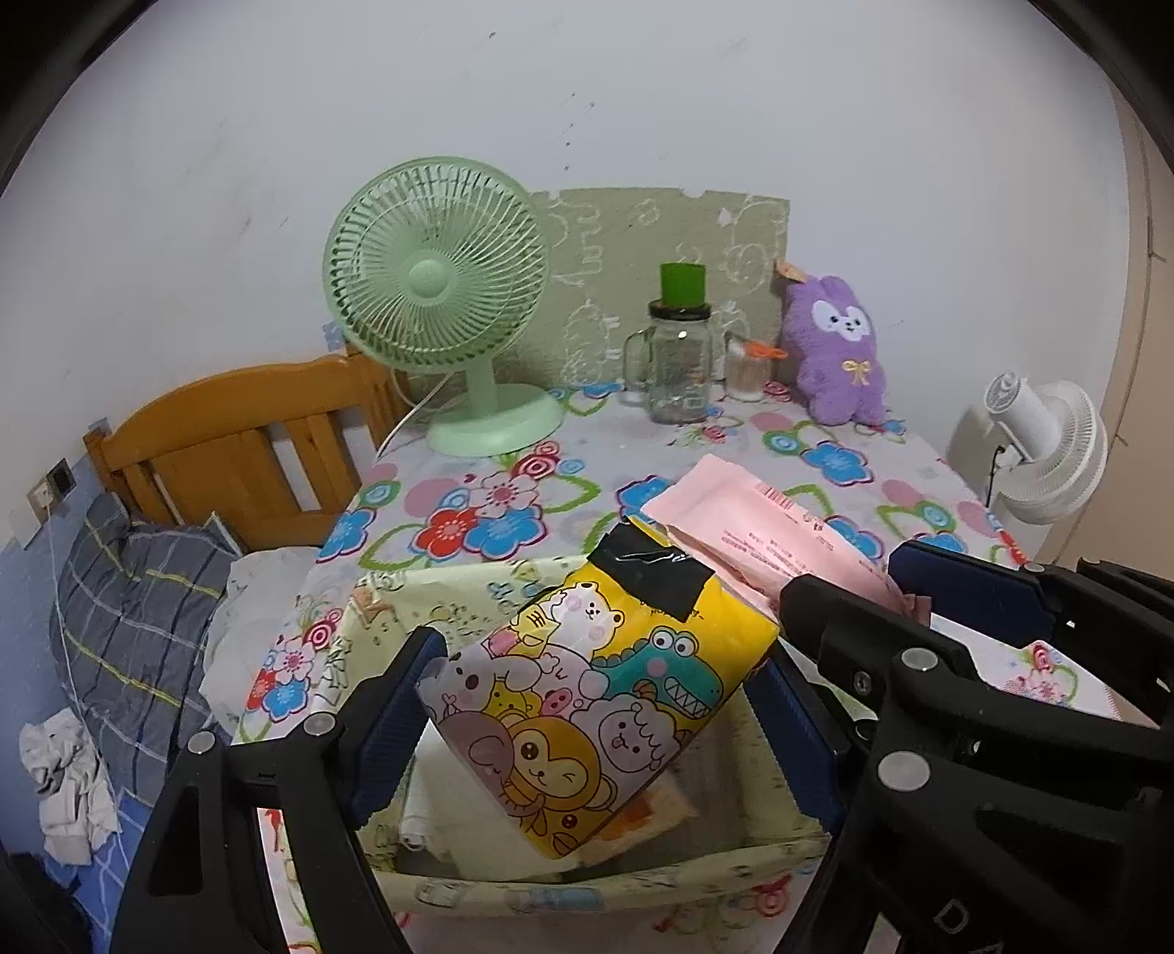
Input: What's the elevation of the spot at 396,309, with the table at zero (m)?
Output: roughly 0.186 metres
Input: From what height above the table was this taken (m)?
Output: roughly 0.245 metres
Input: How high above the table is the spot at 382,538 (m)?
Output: roughly 0.000 metres
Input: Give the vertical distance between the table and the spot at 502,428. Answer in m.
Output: roughly 0.020 metres
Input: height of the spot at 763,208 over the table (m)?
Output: roughly 0.262 metres
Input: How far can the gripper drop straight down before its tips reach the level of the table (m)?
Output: roughly 0.138 metres
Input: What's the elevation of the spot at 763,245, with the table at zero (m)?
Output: roughly 0.207 metres
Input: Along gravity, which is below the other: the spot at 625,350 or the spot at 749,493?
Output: the spot at 625,350
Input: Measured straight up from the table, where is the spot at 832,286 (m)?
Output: roughly 0.160 metres
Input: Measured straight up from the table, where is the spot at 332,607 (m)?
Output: roughly 0.000 metres
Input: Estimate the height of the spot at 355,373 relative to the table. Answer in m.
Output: roughly 0.077 metres
